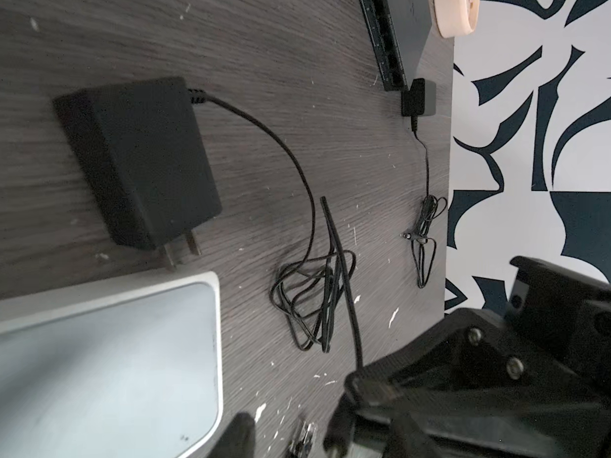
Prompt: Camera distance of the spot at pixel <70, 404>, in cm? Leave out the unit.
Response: 9.9

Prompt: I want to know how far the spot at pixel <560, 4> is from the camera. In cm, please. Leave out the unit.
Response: 52.1

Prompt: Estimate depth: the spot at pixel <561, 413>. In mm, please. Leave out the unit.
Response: 95

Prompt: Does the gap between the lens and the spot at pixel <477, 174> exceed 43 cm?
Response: Yes

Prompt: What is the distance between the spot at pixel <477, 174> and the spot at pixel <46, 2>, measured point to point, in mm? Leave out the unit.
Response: 663

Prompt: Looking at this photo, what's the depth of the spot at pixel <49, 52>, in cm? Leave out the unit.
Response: 11.1

